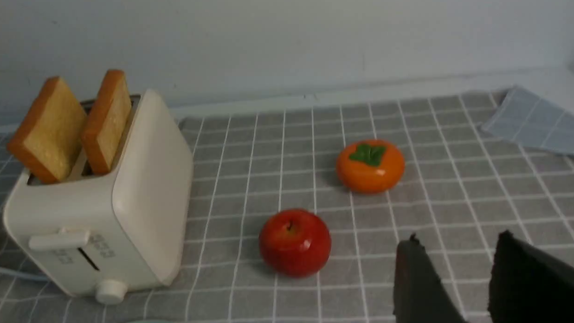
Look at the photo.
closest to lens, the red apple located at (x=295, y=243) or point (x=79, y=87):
the red apple located at (x=295, y=243)
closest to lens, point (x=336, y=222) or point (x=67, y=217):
point (x=67, y=217)
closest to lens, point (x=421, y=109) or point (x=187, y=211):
point (x=187, y=211)
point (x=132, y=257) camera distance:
16.8 inches
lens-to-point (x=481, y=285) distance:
17.1 inches
